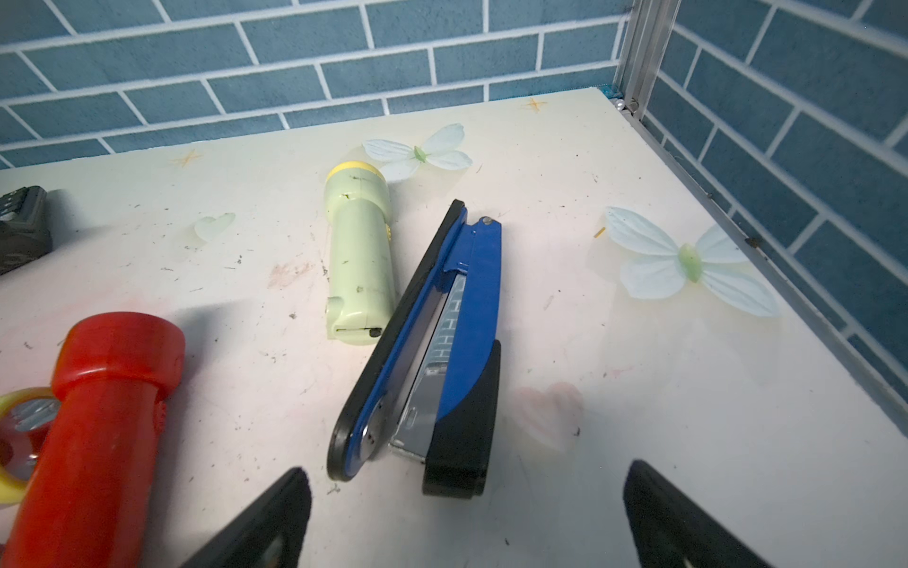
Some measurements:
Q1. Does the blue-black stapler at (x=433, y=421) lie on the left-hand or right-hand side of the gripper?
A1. left

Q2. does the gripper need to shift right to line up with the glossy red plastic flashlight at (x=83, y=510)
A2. no

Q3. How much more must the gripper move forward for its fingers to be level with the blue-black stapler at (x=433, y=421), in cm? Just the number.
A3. 3.2

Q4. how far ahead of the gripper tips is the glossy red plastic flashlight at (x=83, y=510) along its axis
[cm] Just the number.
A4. 0.7

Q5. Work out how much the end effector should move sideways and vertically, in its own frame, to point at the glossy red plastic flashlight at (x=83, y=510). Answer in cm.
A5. left: 13.6, down: 2.8

